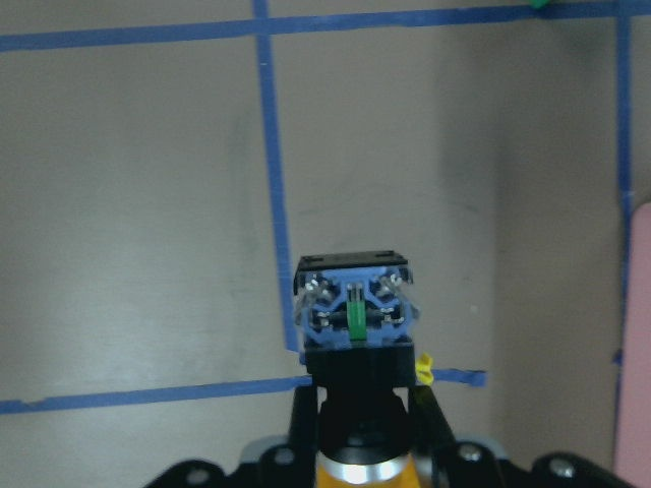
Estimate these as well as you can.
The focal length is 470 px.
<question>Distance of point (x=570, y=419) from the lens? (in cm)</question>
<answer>34.6 cm</answer>
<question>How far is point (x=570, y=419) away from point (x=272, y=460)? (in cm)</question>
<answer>31.3 cm</answer>
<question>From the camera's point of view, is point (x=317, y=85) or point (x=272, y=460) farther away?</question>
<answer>Point (x=317, y=85)</answer>
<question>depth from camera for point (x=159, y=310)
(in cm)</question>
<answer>31.9 cm</answer>
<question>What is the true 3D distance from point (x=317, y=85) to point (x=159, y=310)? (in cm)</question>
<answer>18.3 cm</answer>
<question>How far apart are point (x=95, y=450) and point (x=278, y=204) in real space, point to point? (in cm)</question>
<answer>21.7 cm</answer>
